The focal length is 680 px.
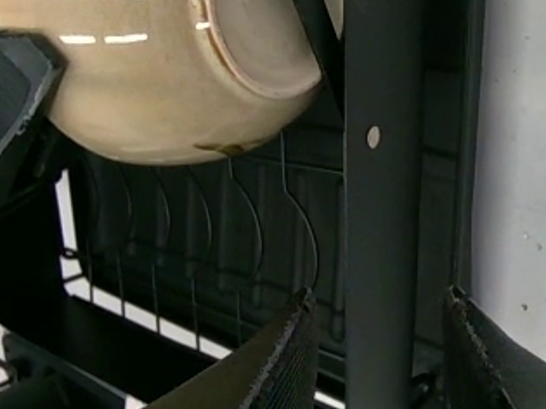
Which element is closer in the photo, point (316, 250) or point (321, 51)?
point (321, 51)

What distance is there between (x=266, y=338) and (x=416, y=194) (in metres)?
0.168

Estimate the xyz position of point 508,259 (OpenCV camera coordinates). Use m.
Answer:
(0.110, 0.026, 0.308)

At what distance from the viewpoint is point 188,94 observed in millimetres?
214

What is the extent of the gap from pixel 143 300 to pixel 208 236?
79 millimetres

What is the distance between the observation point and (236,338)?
0.413m

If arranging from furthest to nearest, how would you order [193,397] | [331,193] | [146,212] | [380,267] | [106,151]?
[146,212], [331,193], [380,267], [106,151], [193,397]

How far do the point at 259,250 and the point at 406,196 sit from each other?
143mm

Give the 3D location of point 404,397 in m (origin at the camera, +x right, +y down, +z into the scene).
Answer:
(0.058, 0.086, 0.298)

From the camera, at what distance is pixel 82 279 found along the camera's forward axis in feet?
1.639

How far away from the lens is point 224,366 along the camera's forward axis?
0.102 metres

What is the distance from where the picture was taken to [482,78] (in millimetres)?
295

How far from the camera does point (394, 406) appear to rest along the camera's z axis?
292 millimetres

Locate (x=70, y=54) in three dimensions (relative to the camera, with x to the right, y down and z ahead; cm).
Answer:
(-5.9, -4.4, 21.3)

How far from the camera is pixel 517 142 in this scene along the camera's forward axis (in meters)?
0.291

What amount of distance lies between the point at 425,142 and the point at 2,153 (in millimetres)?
155

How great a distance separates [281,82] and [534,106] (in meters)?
0.124

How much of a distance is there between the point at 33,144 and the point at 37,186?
0.113 ft

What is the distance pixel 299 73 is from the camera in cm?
22.5

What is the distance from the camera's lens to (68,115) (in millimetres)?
226

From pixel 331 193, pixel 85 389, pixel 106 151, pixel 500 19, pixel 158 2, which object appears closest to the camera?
pixel 158 2

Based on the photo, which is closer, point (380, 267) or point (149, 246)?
point (380, 267)

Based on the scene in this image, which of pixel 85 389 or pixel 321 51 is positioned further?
pixel 85 389
